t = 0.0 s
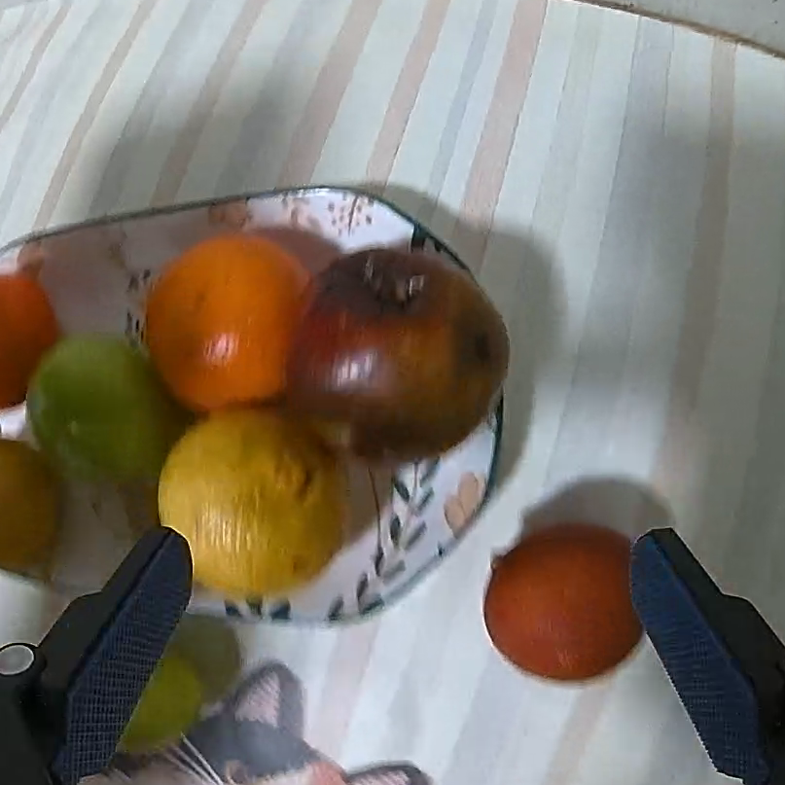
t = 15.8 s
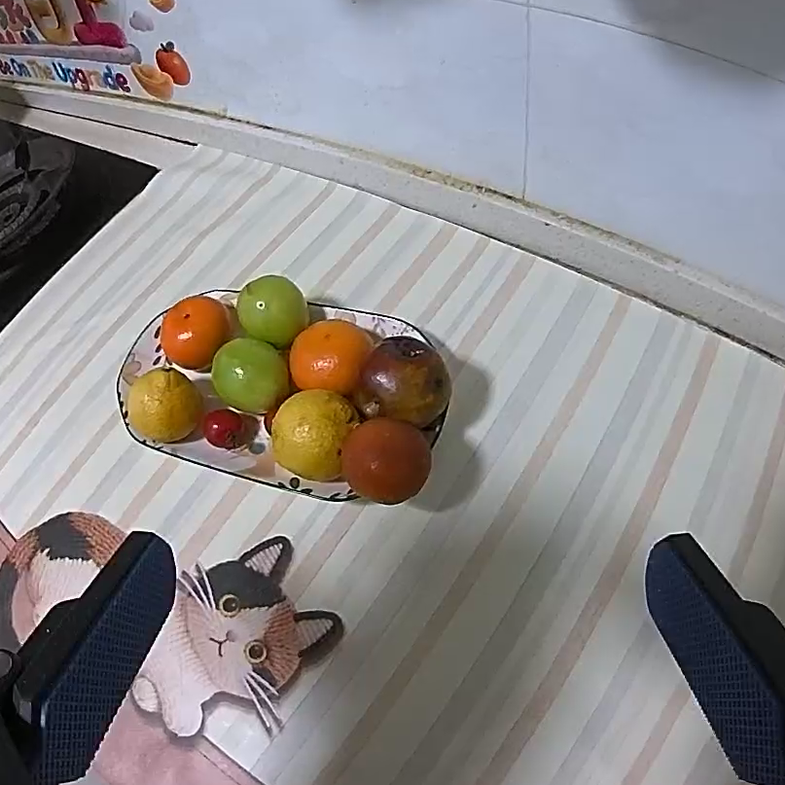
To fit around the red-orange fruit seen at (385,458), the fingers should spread 54 millimeters.
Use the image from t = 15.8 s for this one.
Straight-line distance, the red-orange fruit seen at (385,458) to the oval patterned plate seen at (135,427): 204 millimeters.
